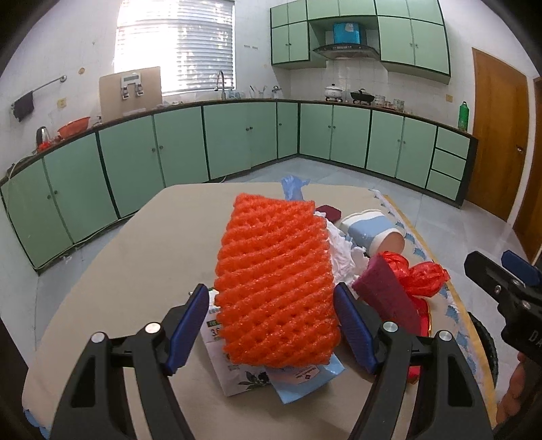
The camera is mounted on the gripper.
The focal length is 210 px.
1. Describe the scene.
A pile of mixed, colourful items sits on a light-coloured table, with a textured orange item at the front between dark gripper parts. Behind it is a kitchen with green cabinets along the walls, a window with blinds and wooden doors on the right.
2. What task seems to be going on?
Picking items from a pile
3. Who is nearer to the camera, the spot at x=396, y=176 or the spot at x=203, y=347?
the spot at x=203, y=347
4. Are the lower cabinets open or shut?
Shut
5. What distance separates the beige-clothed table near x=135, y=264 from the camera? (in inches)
10.0 inches
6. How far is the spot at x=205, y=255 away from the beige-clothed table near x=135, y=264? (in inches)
4.4 inches
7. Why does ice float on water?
Ice is less dense than liquid water because water expands as it freezes.
